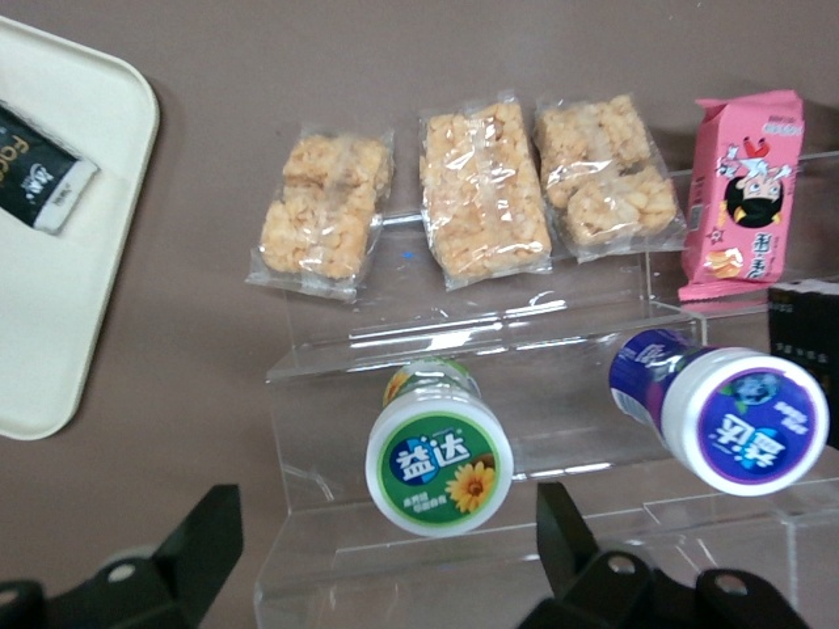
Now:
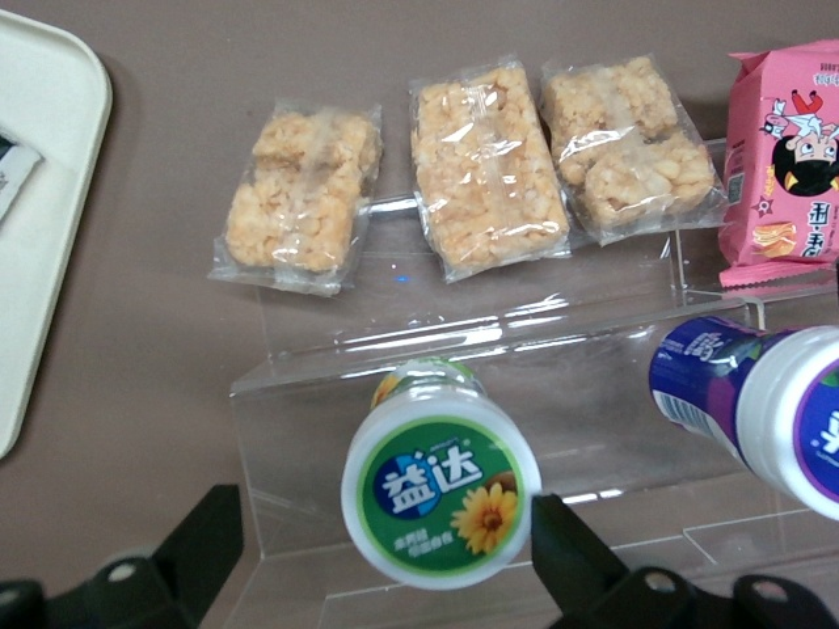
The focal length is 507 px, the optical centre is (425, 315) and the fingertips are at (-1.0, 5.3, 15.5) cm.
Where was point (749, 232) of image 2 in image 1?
[702, 257]
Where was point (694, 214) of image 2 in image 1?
[658, 238]
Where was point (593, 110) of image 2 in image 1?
[577, 144]
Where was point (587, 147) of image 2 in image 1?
[571, 177]
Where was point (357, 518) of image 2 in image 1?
[376, 482]
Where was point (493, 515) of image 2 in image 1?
[476, 484]
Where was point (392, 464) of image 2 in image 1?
[404, 445]
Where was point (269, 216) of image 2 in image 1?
[297, 231]
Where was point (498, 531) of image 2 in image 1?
[480, 496]
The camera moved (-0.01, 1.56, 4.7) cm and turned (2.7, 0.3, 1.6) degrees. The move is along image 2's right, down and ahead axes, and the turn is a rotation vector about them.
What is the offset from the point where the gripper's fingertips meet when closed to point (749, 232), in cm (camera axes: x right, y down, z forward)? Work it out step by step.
Same point in image 1: (702, 257)
Lens distortion: small
With the camera's turn undone = (702, 257) rotated by (-2.7, -0.3, -1.6) degrees = (696, 274)
Disparity in x = 696 − 749 = -53 px
Pixels from centre = 696 − 425 = 271 px
Depth = (focal length × move right − pixels from centre × move ahead) ÷ disparity = (507 × (-0.01) − 271 × 4.7) ÷ (-53) = (-5.07 − 1273.7) ÷ (-53) = -1278.77 ÷ (-53) = 24.1 cm
Right of the camera ≈ 15.6 cm
Down from the camera ≈ -4.0 cm
Offset = (right, down, depth) − fingertips = (15.6, -4.0, 24.1) − (-1.0, 5.3, 15.5) = (16.6, -9.3, 8.6) cm
If I closed now, would that point be between the fingertips? no
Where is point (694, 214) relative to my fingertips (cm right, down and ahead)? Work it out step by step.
Same point in image 1: (658, 238)
Lens distortion: small
With the camera's turn undone = (658, 238) rotated by (-2.7, -0.3, -1.6) degrees = (651, 256)
Disparity in x = 651 − 694 = -43 px
Pixels from centre = 651 − 425 = 226 px
Depth = (focal length × move right − pixels from centre × move ahead) ÷ disparity = (507 × (-0.01) − 226 × 4.7) ÷ (-43) = (-5.07 − 1062.2) ÷ (-43) = -1067.27 ÷ (-43) = 24.8 cm
Right of the camera = (x − centre x) × depth ÷ focal length = (694 − 425) × 24.8 ÷ 507 = 13.2 cm
Down from the camera = (y − centre y) × depth ÷ focal length = (214 − 315) × 24.8 ÷ 507 = -4.9 cm
Offset = (right, down, depth) − fingertips = (13.2, -4.9, 24.8) − (-1.0, 5.3, 15.5) = (14.2, -10.2, 9.3) cm
If I closed now, would that point be between the fingertips? no
